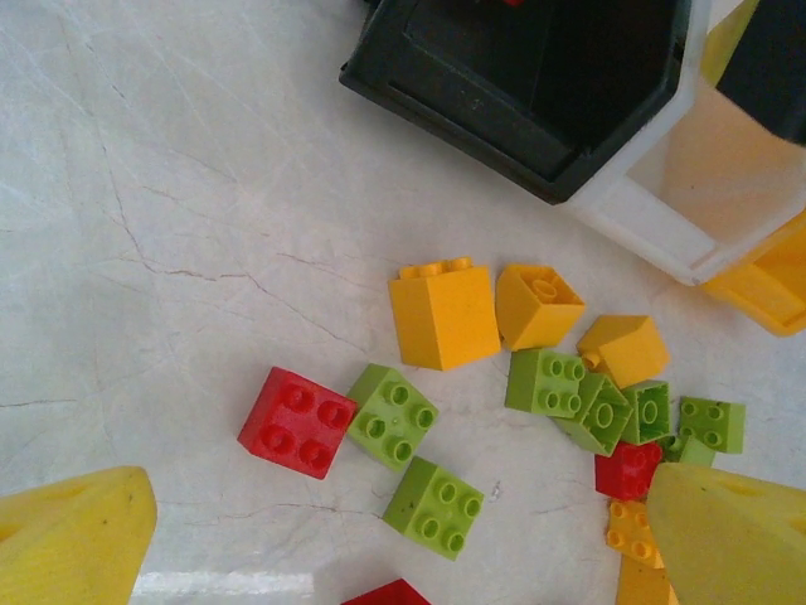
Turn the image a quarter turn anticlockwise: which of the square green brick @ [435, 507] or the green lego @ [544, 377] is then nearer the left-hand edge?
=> The green lego
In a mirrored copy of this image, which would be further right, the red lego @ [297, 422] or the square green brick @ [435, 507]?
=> The red lego
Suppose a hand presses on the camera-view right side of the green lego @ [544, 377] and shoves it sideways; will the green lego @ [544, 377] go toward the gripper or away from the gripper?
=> Toward the gripper
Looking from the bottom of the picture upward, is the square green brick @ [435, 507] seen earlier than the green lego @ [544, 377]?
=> Yes
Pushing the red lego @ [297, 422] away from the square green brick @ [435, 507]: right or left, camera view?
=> Left
